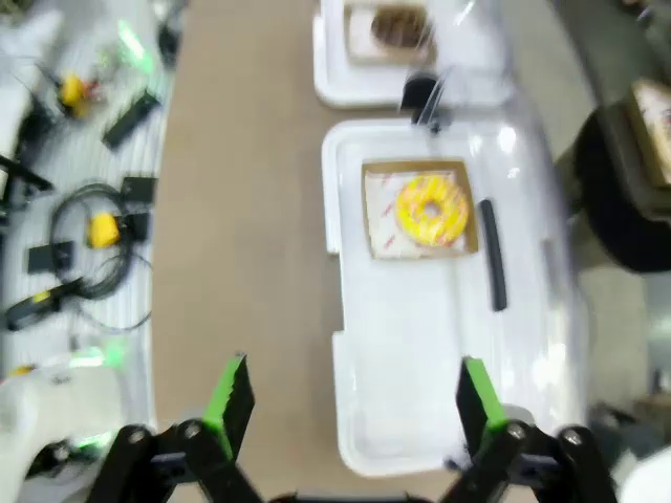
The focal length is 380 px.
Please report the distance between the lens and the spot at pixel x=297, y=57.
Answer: 22.1 in, roughly.
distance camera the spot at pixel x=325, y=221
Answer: 18.8 in from the camera.
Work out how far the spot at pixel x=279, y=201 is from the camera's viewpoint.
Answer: Close to 20.3 in.
